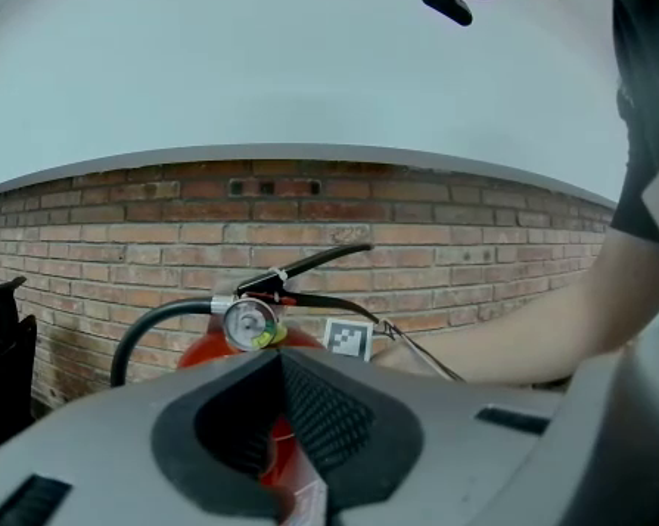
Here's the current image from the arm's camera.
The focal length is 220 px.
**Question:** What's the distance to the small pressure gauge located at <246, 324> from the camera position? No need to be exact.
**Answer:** 5 in.

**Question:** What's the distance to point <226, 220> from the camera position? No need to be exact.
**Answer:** 20 in.

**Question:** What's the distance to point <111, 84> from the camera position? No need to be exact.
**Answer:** 10 in.

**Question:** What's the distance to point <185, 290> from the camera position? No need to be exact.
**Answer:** 19 in.

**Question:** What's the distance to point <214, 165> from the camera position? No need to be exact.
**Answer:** 19 in.

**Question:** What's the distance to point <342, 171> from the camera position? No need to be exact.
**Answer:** 21 in.

